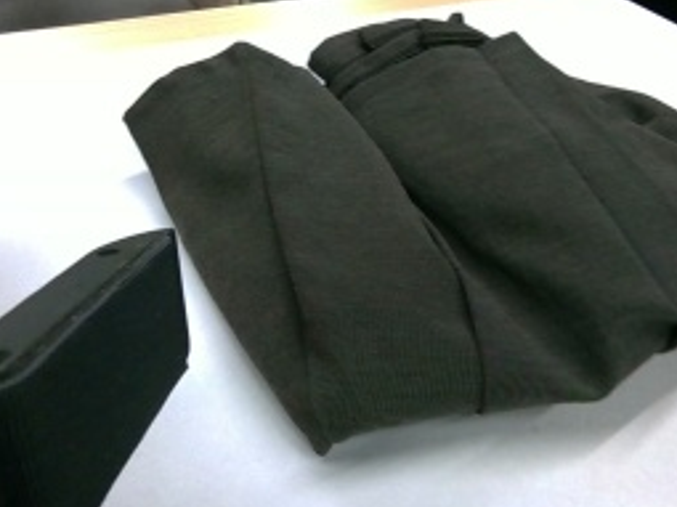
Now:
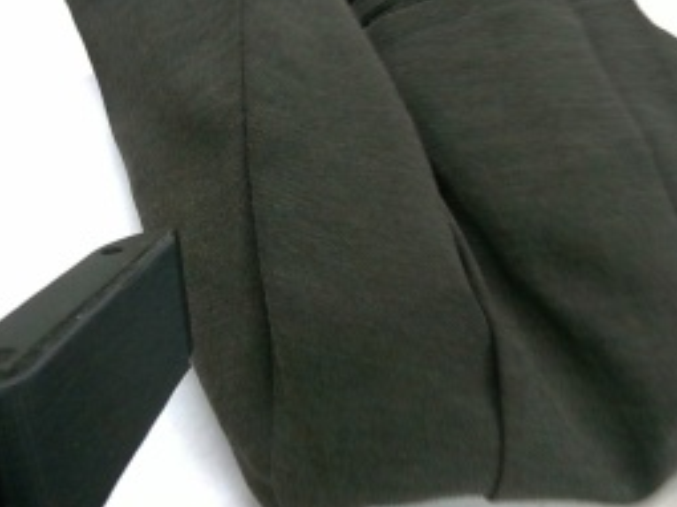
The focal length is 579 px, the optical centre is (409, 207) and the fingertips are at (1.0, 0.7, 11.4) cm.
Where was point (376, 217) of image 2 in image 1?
[363, 213]
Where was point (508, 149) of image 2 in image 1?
[453, 158]
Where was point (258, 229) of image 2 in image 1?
[280, 231]
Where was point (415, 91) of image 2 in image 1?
[381, 134]
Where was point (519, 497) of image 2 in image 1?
[503, 402]
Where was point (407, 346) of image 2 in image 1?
[398, 292]
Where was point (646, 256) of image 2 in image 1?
[565, 210]
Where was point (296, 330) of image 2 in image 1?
[315, 292]
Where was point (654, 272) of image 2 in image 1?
[573, 219]
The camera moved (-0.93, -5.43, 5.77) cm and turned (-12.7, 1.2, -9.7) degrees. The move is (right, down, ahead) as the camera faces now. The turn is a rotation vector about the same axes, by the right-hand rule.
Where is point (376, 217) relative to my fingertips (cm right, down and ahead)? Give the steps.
Match in image 1: (363, 213)
Lens distortion: small
With the camera's turn undone = (363, 213) rotated by (12.7, -1.2, 9.7) degrees = (360, 74)
Shift in y = 74 − 217 = -143 px
Pixels from centre = 74 − 207 = -133 px
Depth = (focal length × move down − pixels from centre × move ahead) ÷ shift = (579 × (-5.43) − (-133) × 5.77) ÷ (-143) = (-3143.97 − (-767.41)) ÷ (-143) = -2376.56 ÷ (-143) = 16.6 cm
Right of the camera = (x − centre x) × depth ÷ focal length = (376 − 409) × 16.6 ÷ 579 = -0.9 cm
Down from the camera = (y − centre y) × depth ÷ focal length = (217 − 207) × 16.6 ÷ 579 = 0.3 cm
From the fingertips = (right, down, depth) − fingertips = (-0.9, 0.3, 16.6) − (1.0, 0.7, 11.4) = (-1.9, -0.4, 5.2) cm
Would the fingertips close on that exact spot? no
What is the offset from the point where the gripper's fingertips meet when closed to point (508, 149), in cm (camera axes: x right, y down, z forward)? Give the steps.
Match in image 1: (453, 158)
Lens distortion: small
With the camera's turn undone = (453, 158) rotated by (12.7, -1.2, 9.7) degrees = (462, 32)
Shift in y = 32 − 149 = -117 px
Pixels from centre = 32 − 207 = -175 px
Depth = (focal length × move down − pixels from centre × move ahead) ÷ shift = (579 × (-5.43) − (-175) × 5.77) ÷ (-117) = (-3143.97 − (-1009.75)) ÷ (-117) = -2134.22 ÷ (-117) = 18.2 cm
Right of the camera = (x − centre x) × depth ÷ focal length = (508 − 409) × 18.2 ÷ 579 = 3.1 cm
Down from the camera = (y − centre y) × depth ÷ focal length = (149 − 207) × 18.2 ÷ 579 = -1.8 cm
From the fingertips = (right, down, depth) − fingertips = (3.1, -1.8, 18.2) − (1.0, 0.7, 11.4) = (2.1, -2.5, 6.8) cm
Would the fingertips close on that exact spot? no
